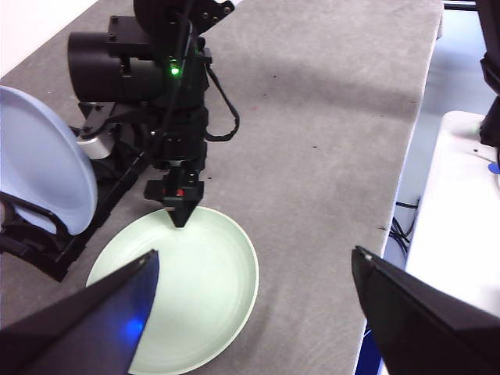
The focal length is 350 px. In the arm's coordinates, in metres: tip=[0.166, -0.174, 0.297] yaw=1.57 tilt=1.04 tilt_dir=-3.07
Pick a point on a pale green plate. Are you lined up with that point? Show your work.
Pale green plate: pixel (196, 290)
Spot straight below the gripper: below the image
Gap right in the image ≈ -0.108 m
Gap up in the image ≈ 0.115 m
Image right, in the arm's axes = (cos(yaw), sin(yaw)) = (cos(1.57), sin(1.57)) = (0.001, 1.000)
Image up, in the arm's axes = (-sin(yaw), cos(yaw)) = (-1.000, 0.001)
Move = gap right × image right + gap up × image up = -0.108 × (0.001, 1.000) + 0.115 × (-1.000, 0.001) = (-0.115, -0.108) m
New position = tip + move = (0.166, -0.174) + (-0.115, -0.108) = (0.051, -0.282) m
Length of the move = √((-0.115)² + (-0.108)²) = 0.158 m
Lined up (within 0.02 m)? 0.158 ≥ 0.02, so no
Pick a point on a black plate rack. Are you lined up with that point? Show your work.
Black plate rack: pixel (47, 243)
Spot straight below the gripper: below the image
Gap right in the image ≈ -0.302 m
Gap up in the image ≈ 0.178 m
Image right, in the arm's axes = (cos(yaw), sin(yaw)) = (cos(1.57), sin(1.57)) = (0.001, 1.000)
Image up, in the arm's axes = (-sin(yaw), cos(yaw)) = (-1.000, 0.001)
Move = gap right × image right + gap up × image up = -0.302 × (0.001, 1.000) + 0.178 × (-1.000, 0.001) = (-0.178, -0.302) m
New position = tip + move = (0.166, -0.174) + (-0.178, -0.302) = (-0.012, -0.476) m
Length of the move = √((-0.178)² + (-0.302)²) = 0.351 m
Lined up (within 0.02 m)? 0.351 ≥ 0.02, so no
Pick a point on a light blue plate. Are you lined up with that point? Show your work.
Light blue plate: pixel (39, 164)
Spot straight below the gripper: below the image
Gap right in the image ≈ -0.299 m
Gap up in the image ≈ 0.254 m
Image right, in the arm's axes = (cos(yaw), sin(yaw)) = (cos(1.57), sin(1.57)) = (0.001, 1.000)
Image up, in the arm's axes = (-sin(yaw), cos(yaw)) = (-1.000, 0.001)
Move = gap right × image right + gap up × image up = -0.299 × (0.001, 1.000) + 0.254 × (-1.000, 0.001) = (-0.254, -0.299) m
New position = tip + move = (0.166, -0.174) + (-0.254, -0.299) = (-0.088, -0.473) m
Length of the move = √((-0.254)² + (-0.299)²) = 0.392 m
Lined up (within 0.02 m)? 0.392 ≥ 0.02, so no
